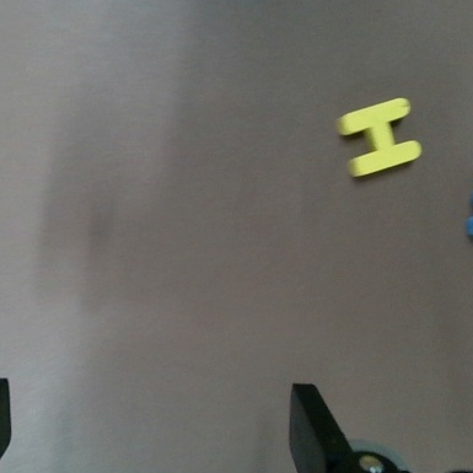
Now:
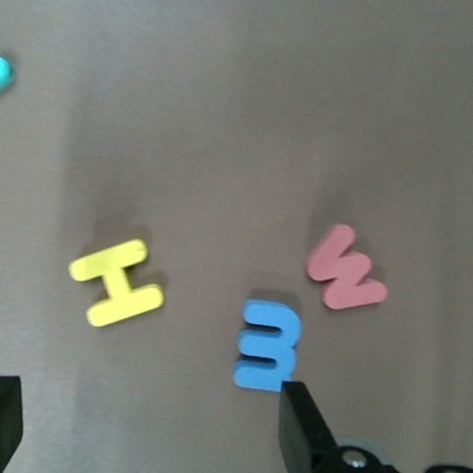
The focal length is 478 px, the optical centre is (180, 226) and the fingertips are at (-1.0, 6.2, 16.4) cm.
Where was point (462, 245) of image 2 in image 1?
out of view
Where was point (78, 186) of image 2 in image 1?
[347, 48]
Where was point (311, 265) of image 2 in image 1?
out of view
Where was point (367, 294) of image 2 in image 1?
out of view
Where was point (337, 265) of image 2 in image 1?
out of view
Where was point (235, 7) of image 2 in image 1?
out of view
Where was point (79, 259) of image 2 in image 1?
[352, 112]
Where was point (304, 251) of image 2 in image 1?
out of view
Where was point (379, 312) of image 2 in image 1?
out of view
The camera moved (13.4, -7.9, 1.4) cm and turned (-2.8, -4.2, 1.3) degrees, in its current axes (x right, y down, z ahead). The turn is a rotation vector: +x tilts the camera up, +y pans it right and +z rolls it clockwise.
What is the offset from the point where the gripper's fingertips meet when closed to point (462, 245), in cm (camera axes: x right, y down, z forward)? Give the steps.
Match in image 1: out of view, so can't triangulate
Depth by eye ≈ 19.9 cm
Right of the camera ≈ 11.9 cm
Down from the camera ≈ 0.8 cm
From the fingertips = (right, down, depth) - fingertips = (11.9, 0.8, 19.9) - (-1.0, 6.2, 16.4) = (12.9, -5.4, 3.5) cm
Is that point where the fingertips would close? no
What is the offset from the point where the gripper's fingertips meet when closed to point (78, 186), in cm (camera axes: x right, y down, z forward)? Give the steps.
Match in image 1: (347, 48)
Lens distortion: small
Without the rotation = (347, 48) rotated by (2.8, 4.2, -1.3) degrees = (387, 11)
Shift in x = 387 - 78 = 309 px
Pixels from centre = 387 - 180 = 207 px
Depth = (focal length * move right - pixels from centre * move ahead) / shift = (478 * 13.4 - 207 * 1.4) / 309 = (6405.2 - 289.8) / 309 = 6115.4 / 309 = 19.8 cm
Right of the camera = (x - centre x) * depth / focal length = (78 - 180) * 19.8 / 478 = -4.2 cm
Down from the camera = (y - centre y) * depth / focal length = (186 - 226) * 19.8 / 478 = -1.7 cm
From the fingertips = (right, down, depth) - fingertips = (-4.2, -1.7, 19.8) - (-1.0, 6.2, 16.4) = (-3.2, -7.9, 3.4) cm
Is that point where the fingertips would close? no
